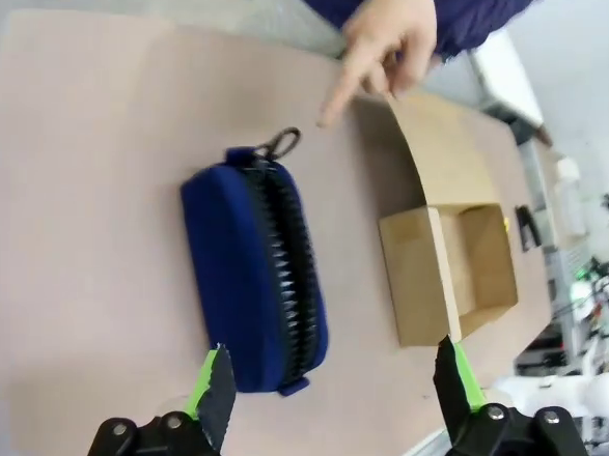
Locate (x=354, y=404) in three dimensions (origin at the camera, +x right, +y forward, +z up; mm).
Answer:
(61, 424, -217)

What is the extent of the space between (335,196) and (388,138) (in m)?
0.171

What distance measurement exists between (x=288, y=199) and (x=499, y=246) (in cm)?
46.6

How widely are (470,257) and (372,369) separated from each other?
318 millimetres

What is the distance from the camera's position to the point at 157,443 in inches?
3.36

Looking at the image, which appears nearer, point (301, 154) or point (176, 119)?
point (176, 119)

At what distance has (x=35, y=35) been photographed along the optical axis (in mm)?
278

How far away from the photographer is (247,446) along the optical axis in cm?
33.4

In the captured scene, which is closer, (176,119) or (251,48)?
(176,119)

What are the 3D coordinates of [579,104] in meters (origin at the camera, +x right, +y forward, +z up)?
(2.353, 2.493, 1.090)

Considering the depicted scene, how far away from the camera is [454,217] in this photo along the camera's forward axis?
2.115 feet

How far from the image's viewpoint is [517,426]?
8.4 cm

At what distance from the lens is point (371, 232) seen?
19.79 inches

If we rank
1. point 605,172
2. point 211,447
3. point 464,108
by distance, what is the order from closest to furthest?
1. point 211,447
2. point 464,108
3. point 605,172

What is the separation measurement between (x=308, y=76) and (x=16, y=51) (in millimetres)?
377

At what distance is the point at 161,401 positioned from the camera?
29.7 centimetres

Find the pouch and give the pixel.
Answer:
(252, 276)

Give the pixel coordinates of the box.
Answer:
(449, 271)

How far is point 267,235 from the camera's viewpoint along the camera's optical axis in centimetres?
28.0
